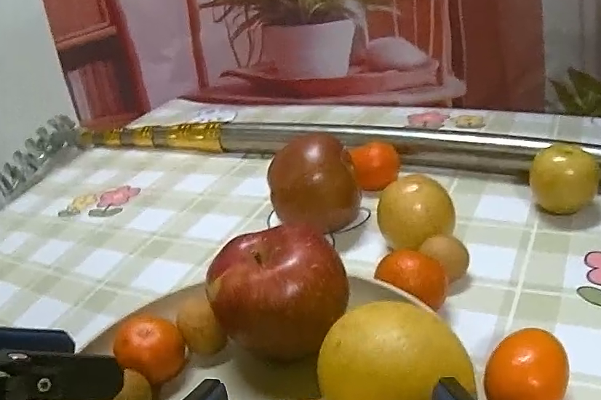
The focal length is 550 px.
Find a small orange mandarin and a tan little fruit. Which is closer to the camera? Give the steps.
Small orange mandarin: pixel (527, 372), depth ≈ 20.1 cm
Tan little fruit: pixel (203, 336), depth ≈ 26.3 cm
Compare the depths: 20.1 < 26.3
Answer: small orange mandarin
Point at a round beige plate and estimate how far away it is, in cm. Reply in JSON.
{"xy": [260, 388], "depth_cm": 24.9}
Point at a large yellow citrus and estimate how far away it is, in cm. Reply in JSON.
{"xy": [385, 356], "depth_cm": 18.8}
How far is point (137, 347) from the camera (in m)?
0.25
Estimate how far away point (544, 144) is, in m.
0.36
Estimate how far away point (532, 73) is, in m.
0.67
